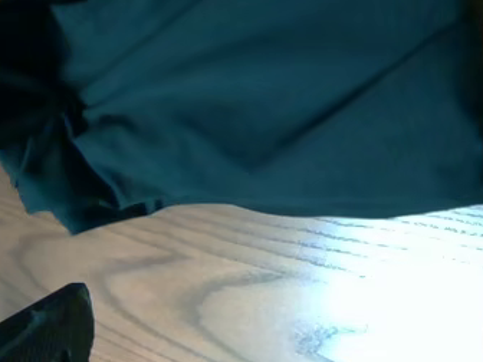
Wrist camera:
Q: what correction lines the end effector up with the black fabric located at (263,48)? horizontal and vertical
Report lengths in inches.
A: 0.6 inches left / 0.7 inches up
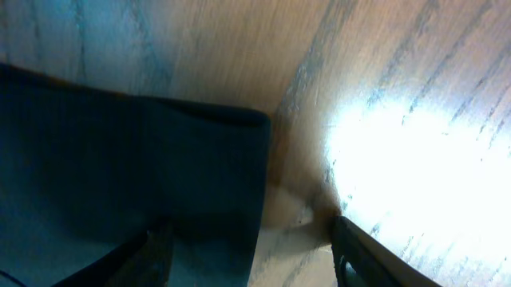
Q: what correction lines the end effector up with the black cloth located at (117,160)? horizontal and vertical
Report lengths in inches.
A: 1.8 inches left / 1.1 inches up
